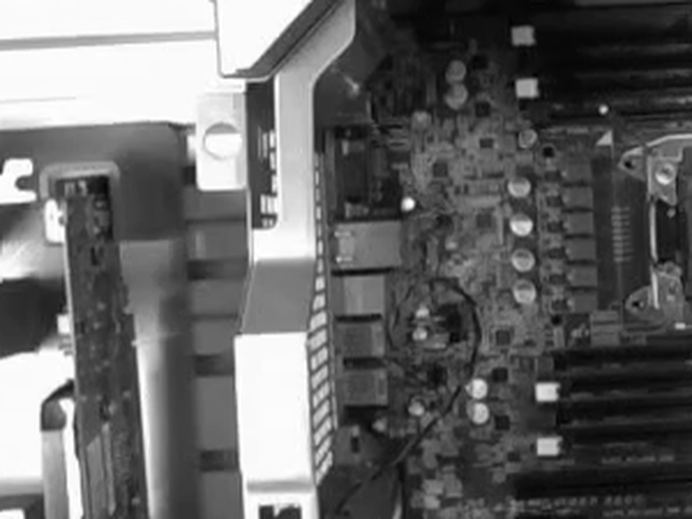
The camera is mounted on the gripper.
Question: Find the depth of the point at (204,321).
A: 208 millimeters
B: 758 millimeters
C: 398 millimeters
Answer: C

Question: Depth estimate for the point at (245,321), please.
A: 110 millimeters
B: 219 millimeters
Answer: B

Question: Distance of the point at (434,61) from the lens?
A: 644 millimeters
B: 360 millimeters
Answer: B

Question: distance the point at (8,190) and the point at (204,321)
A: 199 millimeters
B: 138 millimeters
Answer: B

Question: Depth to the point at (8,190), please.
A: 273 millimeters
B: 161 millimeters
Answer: A

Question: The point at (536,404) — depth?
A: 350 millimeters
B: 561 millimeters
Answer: A

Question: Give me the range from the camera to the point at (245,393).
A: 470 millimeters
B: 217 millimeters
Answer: B

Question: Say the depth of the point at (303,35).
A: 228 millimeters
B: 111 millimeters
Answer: A

